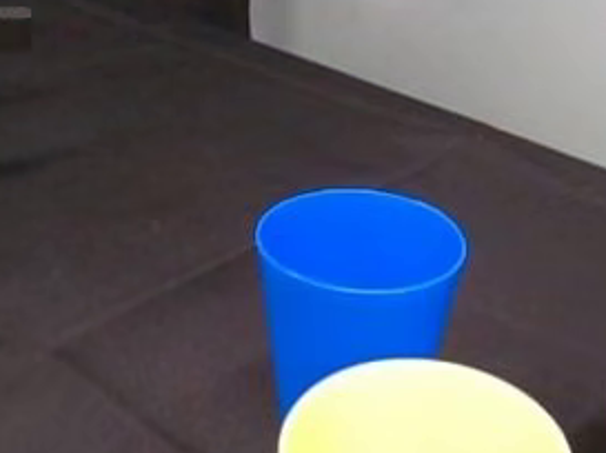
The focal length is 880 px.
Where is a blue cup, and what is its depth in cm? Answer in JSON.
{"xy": [365, 265], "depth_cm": 30.3}
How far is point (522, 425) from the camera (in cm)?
20.4
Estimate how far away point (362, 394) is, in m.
0.208
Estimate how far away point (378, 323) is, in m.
0.245
